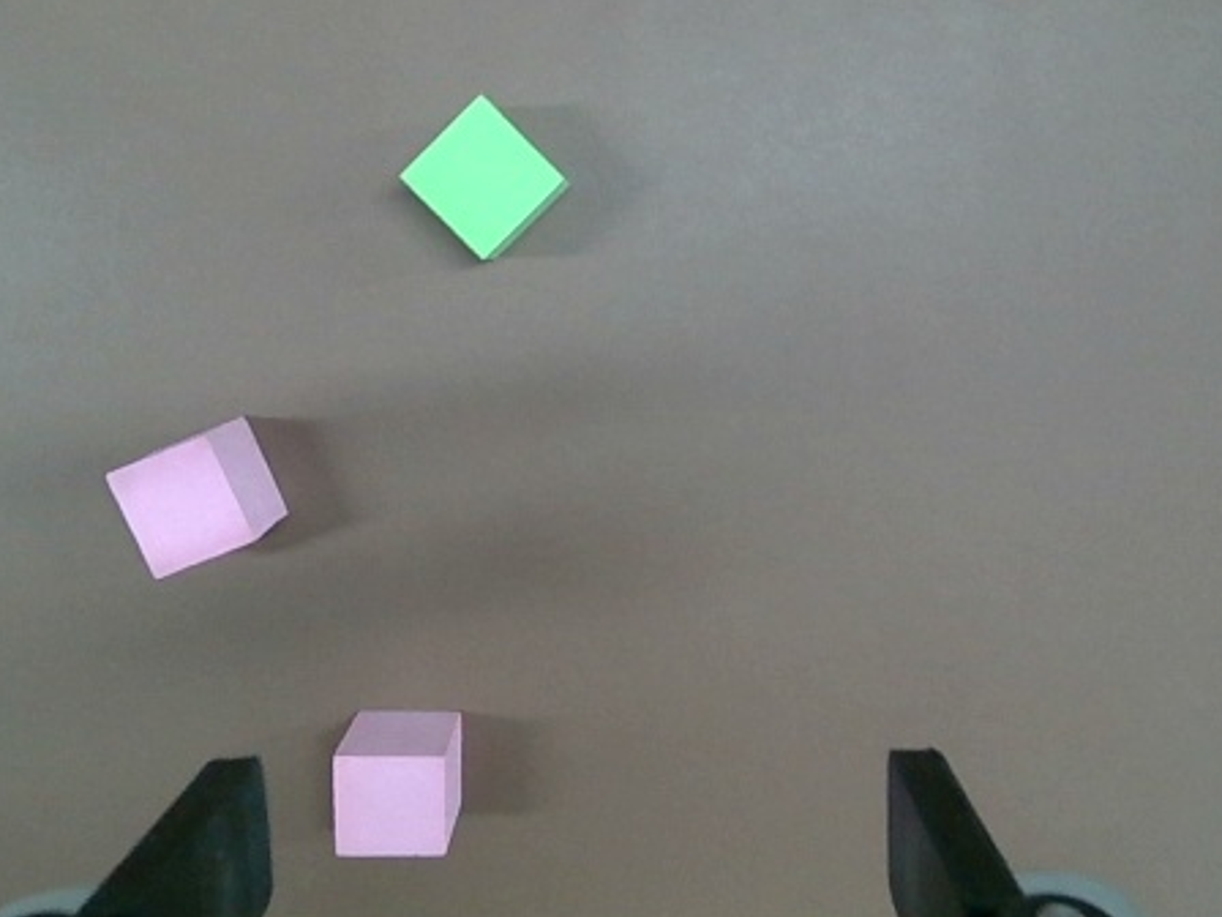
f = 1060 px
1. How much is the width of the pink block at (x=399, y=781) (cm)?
7.3 centimeters
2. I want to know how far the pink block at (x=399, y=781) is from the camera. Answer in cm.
58.5 centimeters
